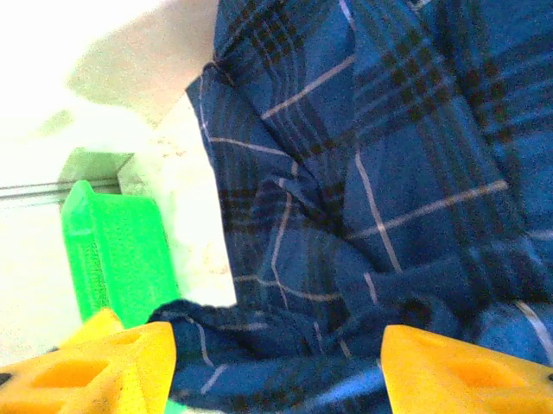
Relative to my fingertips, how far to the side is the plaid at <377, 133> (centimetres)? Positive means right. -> +5.5
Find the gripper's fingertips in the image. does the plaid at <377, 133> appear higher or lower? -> higher
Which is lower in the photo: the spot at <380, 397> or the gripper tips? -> the spot at <380, 397>
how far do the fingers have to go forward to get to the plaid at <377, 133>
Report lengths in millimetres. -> 123
